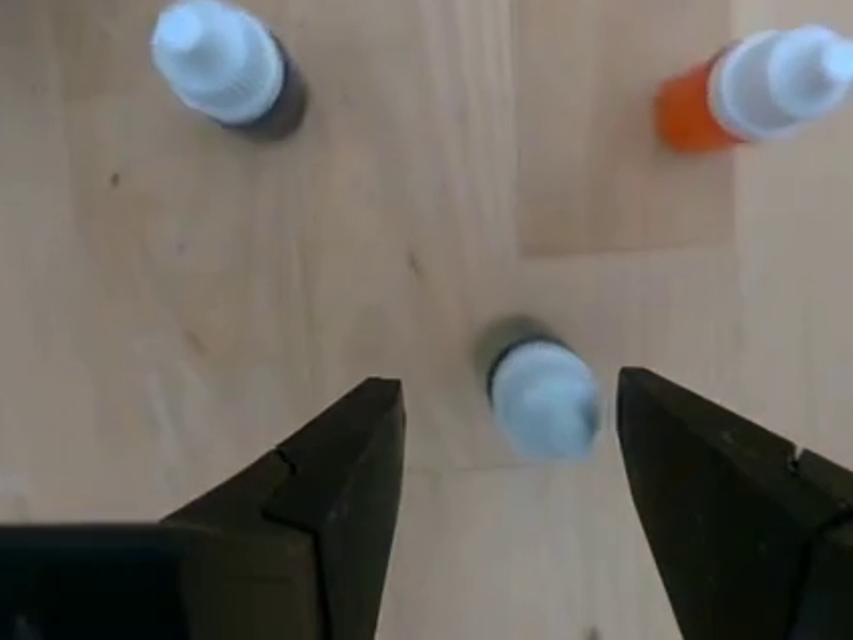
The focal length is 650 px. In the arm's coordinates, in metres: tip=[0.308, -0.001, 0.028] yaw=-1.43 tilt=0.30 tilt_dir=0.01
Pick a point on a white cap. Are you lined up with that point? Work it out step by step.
White cap: pixel (542, 379)
Going straight down, the gripper lands at: (511, 391)
Offset right in the image: about 0.004 m
Offset up in the image: about 0.002 m
Image right, in the arm's axes = (cos(yaw), sin(yaw)) = (cos(-1.43), sin(-1.43)) = (0.140, -0.990)
Image up, in the arm's axes = (-sin(yaw), cos(yaw)) = (0.990, 0.140)
Move = offset right * image right + offset up * image up = 0.004 * (0.140, -0.990) + 0.002 * (0.990, 0.140) = (0.003, -0.004) m
Target = tip + move = (0.308, -0.001) + (0.003, -0.004) = (0.311, -0.005) m
Distance to move = sqrt(0.003^2 + (-0.004)^2) = 0.005 m
Lined up (within 0.02 m)? 0.005 < 0.02, so yes
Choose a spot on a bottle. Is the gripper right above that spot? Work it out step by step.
Bottle: pixel (226, 65)
Going straight down, the gripper lands at: (511, 391)
Offset right in the image: about -0.043 m
Offset up in the image: about 0.050 m
Image right, in the arm's axes = (cos(yaw), sin(yaw)) = (cos(-1.43), sin(-1.43)) = (0.140, -0.990)
Image up, in the arm's axes = (-sin(yaw), cos(yaw)) = (0.990, 0.140)
Move = offset right * image right + offset up * image up = -0.043 * (0.140, -0.990) + 0.050 * (0.990, 0.140) = (0.043, 0.050) m
Target = tip + move = (0.308, -0.001) + (0.043, 0.050) = (0.351, 0.049) m
Distance to move = sqrt(0.043^2 + 0.050^2) = 0.066 m
Lined up (within 0.02 m)? 0.066 >= 0.02, so no
